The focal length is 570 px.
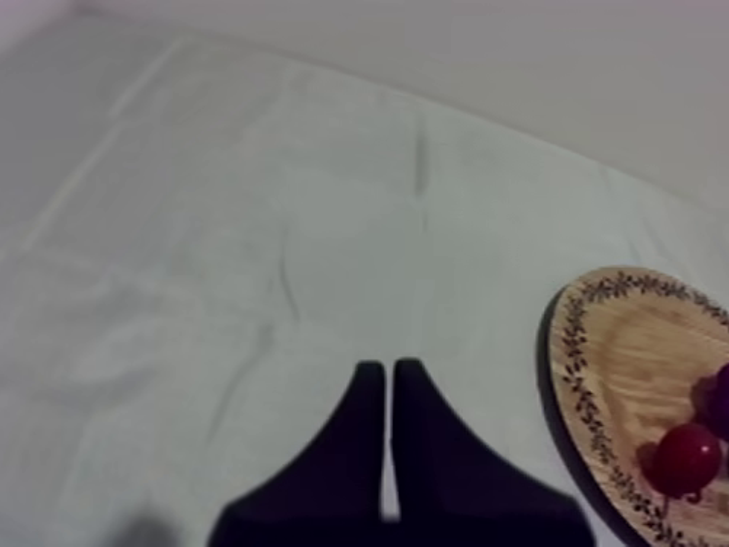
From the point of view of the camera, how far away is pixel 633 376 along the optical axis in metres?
0.396

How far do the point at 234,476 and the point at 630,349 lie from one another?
318 mm

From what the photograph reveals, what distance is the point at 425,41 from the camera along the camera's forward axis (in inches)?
24.21

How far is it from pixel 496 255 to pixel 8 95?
0.503m

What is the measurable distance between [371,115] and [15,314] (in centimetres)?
41.0

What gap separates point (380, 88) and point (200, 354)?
426 millimetres

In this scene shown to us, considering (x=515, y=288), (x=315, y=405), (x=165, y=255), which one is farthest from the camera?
(x=515, y=288)

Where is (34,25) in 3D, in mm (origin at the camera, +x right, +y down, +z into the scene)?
(-405, -302, 551)

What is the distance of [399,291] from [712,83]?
0.498 metres

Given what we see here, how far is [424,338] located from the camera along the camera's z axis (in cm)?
38.7

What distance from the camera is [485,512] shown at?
0.065 m

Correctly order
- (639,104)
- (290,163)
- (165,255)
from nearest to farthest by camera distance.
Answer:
(165,255), (290,163), (639,104)

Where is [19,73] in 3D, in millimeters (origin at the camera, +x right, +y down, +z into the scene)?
(-372, -215, 495)

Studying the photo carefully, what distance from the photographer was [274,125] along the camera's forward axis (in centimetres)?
52.7

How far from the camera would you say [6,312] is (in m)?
0.315

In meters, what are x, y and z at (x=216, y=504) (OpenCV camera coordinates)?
(-0.078, 0.121, 0.271)

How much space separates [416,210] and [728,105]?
1.483ft

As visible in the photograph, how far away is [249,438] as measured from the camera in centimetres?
30.3

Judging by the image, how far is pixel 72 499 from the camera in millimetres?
249

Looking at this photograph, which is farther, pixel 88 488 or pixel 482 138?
pixel 482 138

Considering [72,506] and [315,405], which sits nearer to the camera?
[72,506]

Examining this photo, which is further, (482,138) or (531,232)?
(482,138)

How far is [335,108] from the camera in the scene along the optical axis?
1.907ft
